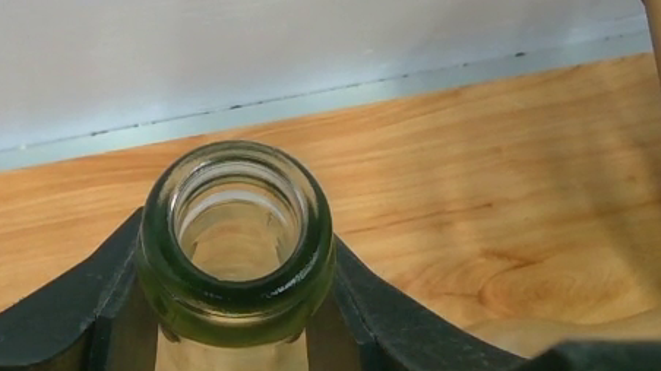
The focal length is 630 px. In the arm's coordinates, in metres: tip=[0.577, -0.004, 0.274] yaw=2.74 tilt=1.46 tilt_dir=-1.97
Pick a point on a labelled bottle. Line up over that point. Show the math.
Labelled bottle: at (234, 303)
Spot straight below the gripper: (236, 230)
Offset right in the image ≈ 0.003 m
Offset up in the image ≈ -0.032 m
Image right, in the arm's axes = (cos(yaw), sin(yaw)) = (cos(2.74), sin(2.74)) = (-0.920, 0.391)
Image up, in the arm's axes = (-sin(yaw), cos(yaw)) = (-0.391, -0.920)
Move = offset right · image right + offset up · image up = 0.003 · (-0.920, 0.391) + (-0.032) · (-0.391, -0.920) = (0.010, 0.031) m
New position = tip + move = (0.577, -0.004) + (0.010, 0.031) = (0.587, 0.027) m
Distance to move = √(0.010² + 0.031²) = 0.033 m
Lined up to begin with (within 0.02 m)? 0.033 ≥ 0.02, so no
